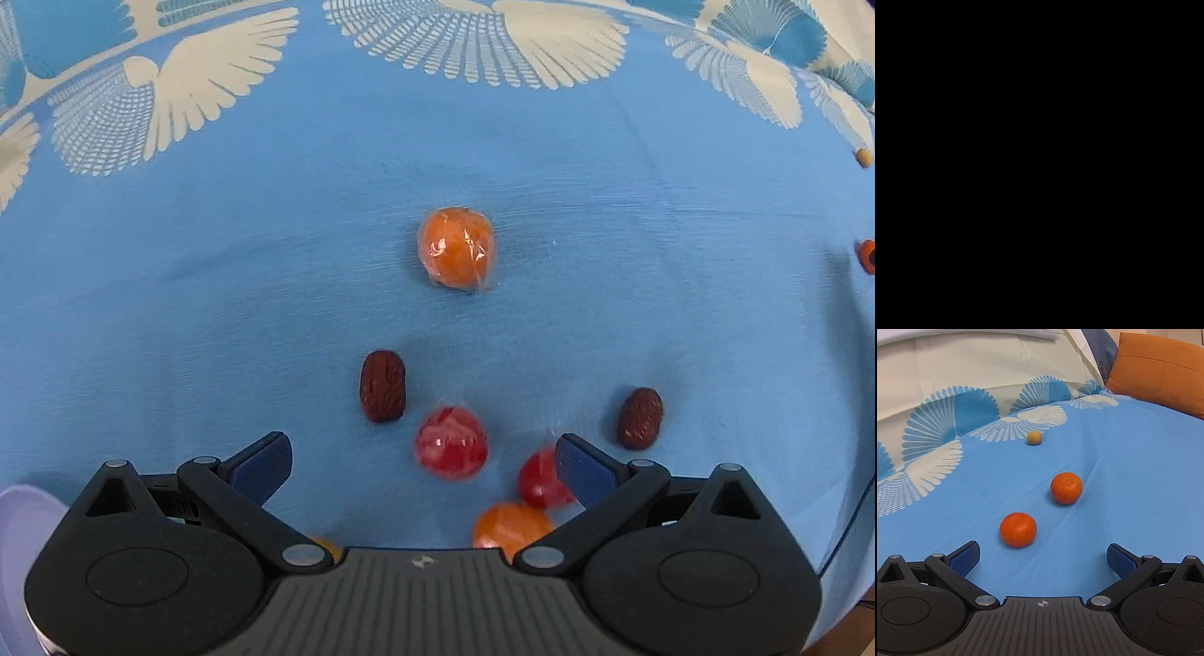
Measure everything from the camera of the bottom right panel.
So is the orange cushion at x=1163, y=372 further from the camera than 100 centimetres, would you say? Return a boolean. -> false
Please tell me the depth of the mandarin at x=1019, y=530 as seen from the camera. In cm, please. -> 17.0 centimetres from the camera.
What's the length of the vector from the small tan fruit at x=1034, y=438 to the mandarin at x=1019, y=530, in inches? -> About 8.2 inches apart.
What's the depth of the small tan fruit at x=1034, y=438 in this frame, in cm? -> It's about 33.4 centimetres away.
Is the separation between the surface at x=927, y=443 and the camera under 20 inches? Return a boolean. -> true
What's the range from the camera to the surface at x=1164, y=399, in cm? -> Looks like 59.7 centimetres.
